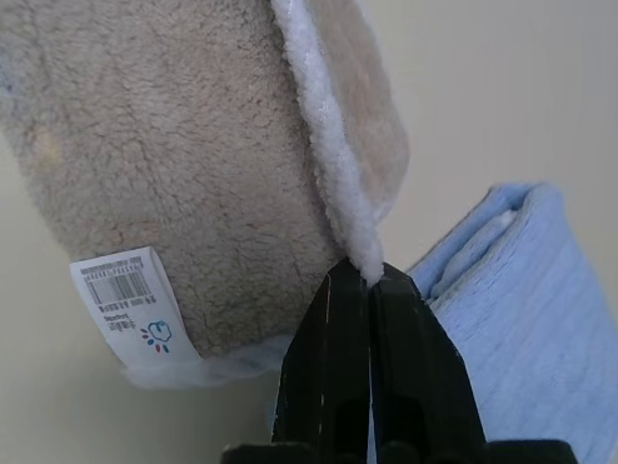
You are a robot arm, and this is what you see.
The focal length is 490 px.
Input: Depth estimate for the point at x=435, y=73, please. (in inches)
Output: 9.4 inches
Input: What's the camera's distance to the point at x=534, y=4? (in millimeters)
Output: 284 millimeters
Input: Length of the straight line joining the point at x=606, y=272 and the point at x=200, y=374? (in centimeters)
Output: 28.7 centimeters
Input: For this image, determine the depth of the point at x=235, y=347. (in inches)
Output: 6.2 inches
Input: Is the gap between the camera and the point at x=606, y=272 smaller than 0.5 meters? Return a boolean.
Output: true
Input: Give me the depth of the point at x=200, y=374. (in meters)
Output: 0.158 meters
